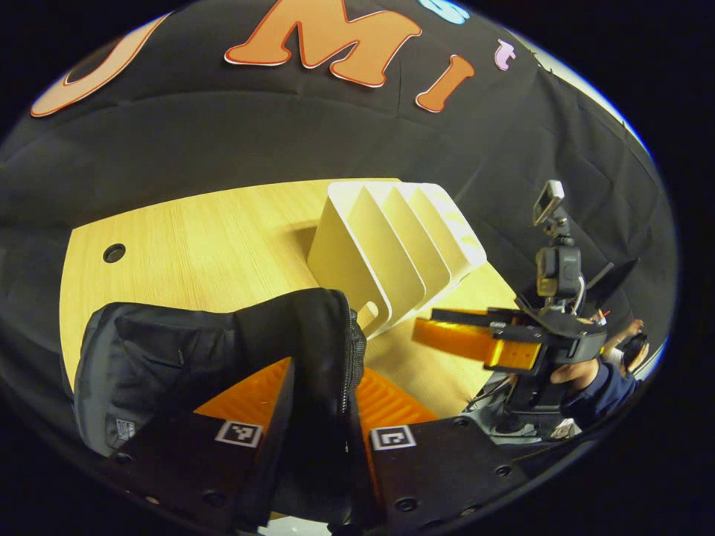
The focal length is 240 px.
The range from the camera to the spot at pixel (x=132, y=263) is 12.6 inches.
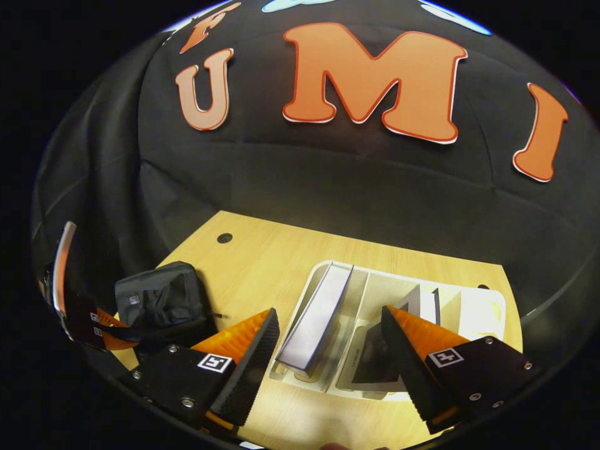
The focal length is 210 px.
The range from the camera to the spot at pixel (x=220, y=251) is 22.9 inches.
